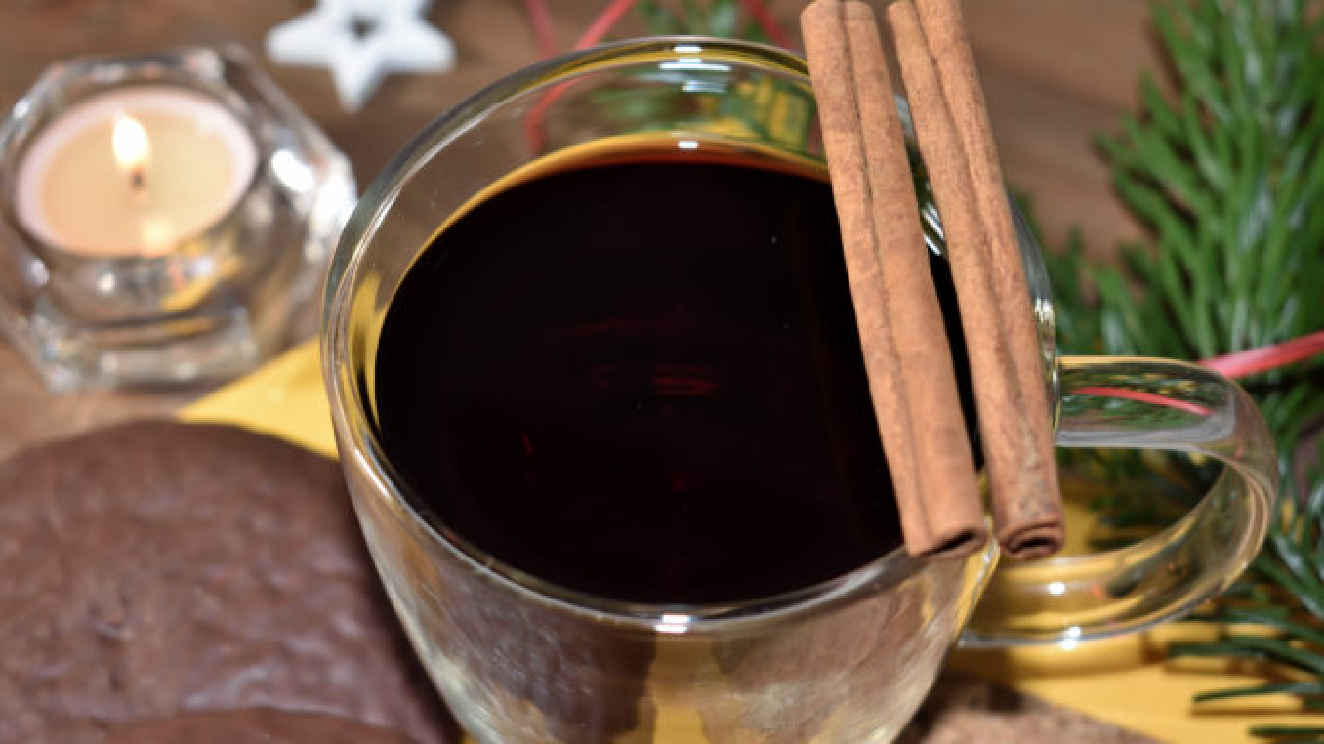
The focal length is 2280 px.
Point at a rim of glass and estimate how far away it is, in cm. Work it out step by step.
Pixel: (356, 395)
Edge pixels: (438, 120), (690, 629)
Span in pixels = √((690 - 438)² + (629 - 120)²) = 568 px
Physical span ≈ 6.4 cm
Distance from the camera = focal length · physical span / span in pixels = 2280 · 6.4 / 568 = 25.7 cm
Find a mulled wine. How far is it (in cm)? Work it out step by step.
Pixel: (645, 377)
Edge pixels: (387, 319), (967, 418)
Span in pixels = √((967 - 387)² + (418 - 319)²) = 588 px
Physical span ≈ 7.0 cm
Distance from the camera = focal length · physical span / span in pixels = 2280 · 7.0 / 588 = 27.1 cm
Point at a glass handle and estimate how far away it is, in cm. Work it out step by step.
Pixel: (1164, 553)
Edge pixels: (1051, 639), (1227, 381)
Span in pixels = √((1227 - 1051)² + (639 - 381)²) = 312 px
Physical span ≈ 3.8 cm
Distance from the camera = focal length · physical span / span in pixels = 2280 · 3.8 / 312 = 27.8 cm
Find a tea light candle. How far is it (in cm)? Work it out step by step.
Pixel: (133, 170)
Edge pixels: (14, 204), (252, 141)
Span in pixels = √((252 - 14)² + (204 - 141)²) = 246 px
Physical span ≈ 3.9 cm
Distance from the camera = focal length · physical span / span in pixels = 2280 · 3.9 / 246 = 36.1 cm
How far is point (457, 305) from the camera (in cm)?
27.8
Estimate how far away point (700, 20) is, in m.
0.361
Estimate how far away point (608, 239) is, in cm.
28.5
